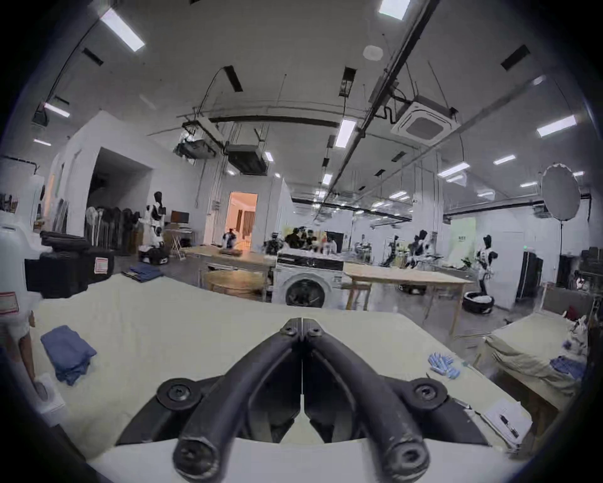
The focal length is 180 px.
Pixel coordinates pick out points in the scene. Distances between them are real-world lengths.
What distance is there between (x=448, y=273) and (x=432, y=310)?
5.337 ft

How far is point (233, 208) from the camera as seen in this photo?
645.9 cm

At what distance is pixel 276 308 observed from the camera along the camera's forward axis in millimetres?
988

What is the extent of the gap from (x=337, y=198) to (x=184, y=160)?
6.796m

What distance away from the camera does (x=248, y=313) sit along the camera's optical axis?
84.5 cm

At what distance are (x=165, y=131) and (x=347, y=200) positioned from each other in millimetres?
8887

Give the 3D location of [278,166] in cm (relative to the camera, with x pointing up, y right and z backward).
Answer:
(387.8, -119.5, -871.1)

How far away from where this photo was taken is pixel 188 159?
5237mm

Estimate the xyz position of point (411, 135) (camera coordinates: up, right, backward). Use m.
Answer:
(2.065, 2.142, -2.630)

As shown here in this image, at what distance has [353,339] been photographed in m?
0.711

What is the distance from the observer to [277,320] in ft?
2.738

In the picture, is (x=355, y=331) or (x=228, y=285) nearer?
(x=355, y=331)

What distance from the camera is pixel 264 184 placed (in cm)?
629.3

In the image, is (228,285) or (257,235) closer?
(228,285)

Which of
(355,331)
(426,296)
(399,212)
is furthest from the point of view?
(399,212)

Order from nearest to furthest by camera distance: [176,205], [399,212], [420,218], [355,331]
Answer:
1. [355,331]
2. [176,205]
3. [420,218]
4. [399,212]

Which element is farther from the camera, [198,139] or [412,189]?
[412,189]

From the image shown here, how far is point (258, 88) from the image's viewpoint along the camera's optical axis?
12.759 ft

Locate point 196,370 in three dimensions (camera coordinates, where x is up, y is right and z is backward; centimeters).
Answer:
(-36.9, -30.1, -36.5)

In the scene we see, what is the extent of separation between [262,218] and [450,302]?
244.97 inches

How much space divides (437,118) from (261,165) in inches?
205.39

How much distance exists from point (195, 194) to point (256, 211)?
2.358 metres

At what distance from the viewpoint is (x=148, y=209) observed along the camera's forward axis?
2.739 meters
